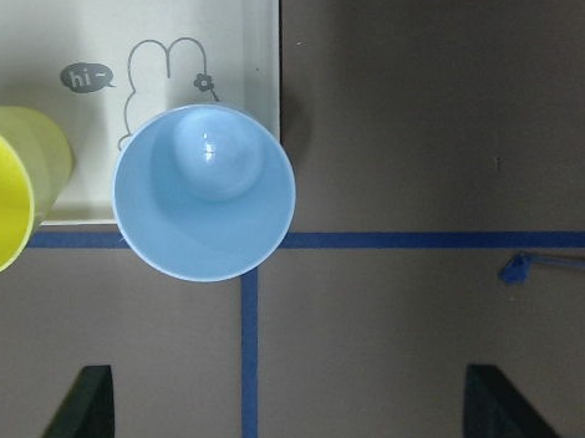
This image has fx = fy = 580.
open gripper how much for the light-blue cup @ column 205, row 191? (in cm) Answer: It's about 7.7 cm across.
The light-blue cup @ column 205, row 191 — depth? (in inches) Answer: It's 12.6 in away.
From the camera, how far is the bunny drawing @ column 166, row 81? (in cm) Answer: Depth: 31.1 cm.
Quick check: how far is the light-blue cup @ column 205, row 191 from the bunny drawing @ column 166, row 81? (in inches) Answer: The distance is about 2.5 in.
